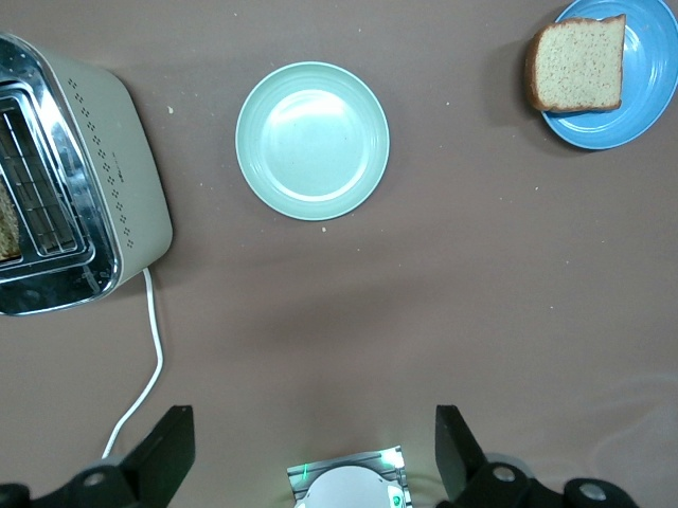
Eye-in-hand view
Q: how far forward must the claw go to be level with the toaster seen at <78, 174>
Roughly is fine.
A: About 22 cm.
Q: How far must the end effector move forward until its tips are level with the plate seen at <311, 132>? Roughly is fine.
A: About 40 cm.
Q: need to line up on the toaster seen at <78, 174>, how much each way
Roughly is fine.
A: 23 cm left, then 12 cm up.
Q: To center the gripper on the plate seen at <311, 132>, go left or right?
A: Left.
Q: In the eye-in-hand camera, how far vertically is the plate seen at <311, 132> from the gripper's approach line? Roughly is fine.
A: 19 cm up.
